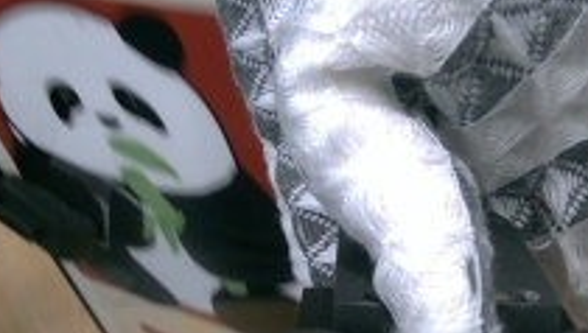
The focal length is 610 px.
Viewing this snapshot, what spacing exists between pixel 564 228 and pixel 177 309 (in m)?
0.20

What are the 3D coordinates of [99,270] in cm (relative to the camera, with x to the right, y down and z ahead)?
(-8.1, 4.4, 26.5)

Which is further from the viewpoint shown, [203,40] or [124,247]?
[124,247]

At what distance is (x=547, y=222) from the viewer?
0.09m

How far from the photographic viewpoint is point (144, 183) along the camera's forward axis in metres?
0.21

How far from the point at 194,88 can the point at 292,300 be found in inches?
3.38

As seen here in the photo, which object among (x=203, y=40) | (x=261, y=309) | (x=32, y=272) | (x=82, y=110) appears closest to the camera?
(x=203, y=40)

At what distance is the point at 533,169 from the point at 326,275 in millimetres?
34

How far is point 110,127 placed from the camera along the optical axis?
19.7cm

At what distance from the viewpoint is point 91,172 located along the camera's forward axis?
0.22 m

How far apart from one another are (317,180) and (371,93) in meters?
0.01

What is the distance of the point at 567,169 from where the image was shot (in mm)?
82

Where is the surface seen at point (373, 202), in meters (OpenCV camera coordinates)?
(0.010, 0.004, 0.074)

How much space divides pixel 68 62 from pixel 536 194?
0.14 metres

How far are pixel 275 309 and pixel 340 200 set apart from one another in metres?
0.15

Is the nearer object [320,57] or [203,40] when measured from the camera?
[320,57]

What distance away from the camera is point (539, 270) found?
79 millimetres

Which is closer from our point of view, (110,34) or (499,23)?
(499,23)

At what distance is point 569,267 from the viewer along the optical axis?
0.280 ft

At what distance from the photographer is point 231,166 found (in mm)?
182

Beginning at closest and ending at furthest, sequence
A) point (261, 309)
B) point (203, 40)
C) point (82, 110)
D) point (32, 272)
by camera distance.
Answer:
point (203, 40)
point (82, 110)
point (261, 309)
point (32, 272)

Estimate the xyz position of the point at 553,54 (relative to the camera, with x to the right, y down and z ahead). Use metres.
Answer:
(0.032, -0.014, 0.073)

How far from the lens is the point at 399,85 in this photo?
78mm
